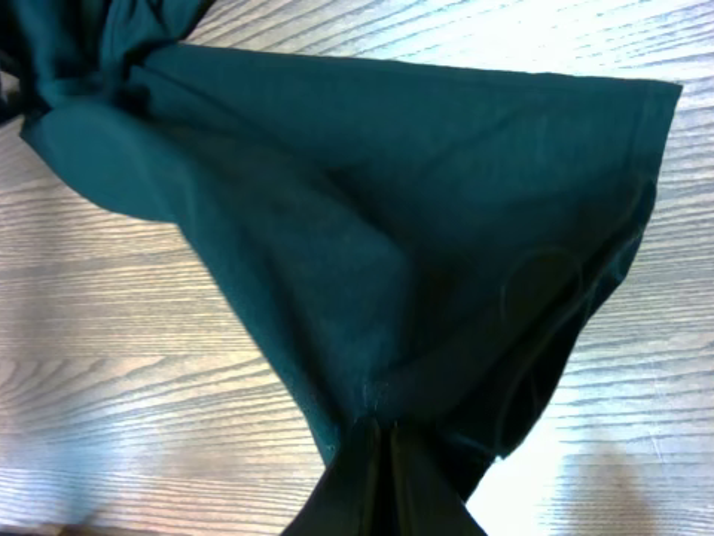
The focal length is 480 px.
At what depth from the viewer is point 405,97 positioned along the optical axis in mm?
304

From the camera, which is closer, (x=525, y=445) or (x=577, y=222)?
(x=577, y=222)

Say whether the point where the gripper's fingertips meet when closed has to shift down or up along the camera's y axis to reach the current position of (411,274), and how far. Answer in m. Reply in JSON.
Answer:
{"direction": "up", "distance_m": 0.030}

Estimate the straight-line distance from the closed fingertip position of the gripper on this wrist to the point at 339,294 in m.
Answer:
0.227

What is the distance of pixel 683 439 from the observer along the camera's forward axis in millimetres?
295

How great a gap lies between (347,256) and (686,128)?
0.695ft

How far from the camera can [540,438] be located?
12.89 inches

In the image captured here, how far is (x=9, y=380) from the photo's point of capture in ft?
1.657

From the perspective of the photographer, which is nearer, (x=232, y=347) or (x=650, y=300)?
(x=650, y=300)

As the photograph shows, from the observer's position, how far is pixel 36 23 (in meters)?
0.338

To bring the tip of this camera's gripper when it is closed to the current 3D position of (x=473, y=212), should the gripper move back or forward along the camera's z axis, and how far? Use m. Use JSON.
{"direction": "forward", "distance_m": 0.210}

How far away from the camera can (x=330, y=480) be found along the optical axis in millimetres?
67

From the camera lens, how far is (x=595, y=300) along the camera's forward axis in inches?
11.32

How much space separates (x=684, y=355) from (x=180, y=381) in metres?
0.385

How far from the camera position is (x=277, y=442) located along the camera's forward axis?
0.407 meters

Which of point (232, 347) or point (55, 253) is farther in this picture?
point (55, 253)

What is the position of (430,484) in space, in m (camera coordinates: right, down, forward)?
(0.010, 0.029, 0.064)

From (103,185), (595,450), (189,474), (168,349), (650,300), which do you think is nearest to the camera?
(650,300)

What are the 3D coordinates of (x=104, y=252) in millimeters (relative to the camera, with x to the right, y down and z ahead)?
(-214, -13, 421)

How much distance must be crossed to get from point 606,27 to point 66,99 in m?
0.369

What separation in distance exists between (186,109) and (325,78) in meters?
0.109

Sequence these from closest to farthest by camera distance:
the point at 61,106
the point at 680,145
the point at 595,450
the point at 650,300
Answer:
the point at 680,145
the point at 650,300
the point at 595,450
the point at 61,106

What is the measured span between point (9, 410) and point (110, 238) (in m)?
0.251

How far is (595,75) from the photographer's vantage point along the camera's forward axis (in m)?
0.265

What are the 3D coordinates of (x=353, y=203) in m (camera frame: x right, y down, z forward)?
(-0.002, -0.044, 0.329)

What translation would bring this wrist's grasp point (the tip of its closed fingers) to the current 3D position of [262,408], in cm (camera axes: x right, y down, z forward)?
(-8.3, 8.2, 30.9)

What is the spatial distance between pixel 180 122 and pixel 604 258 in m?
0.304
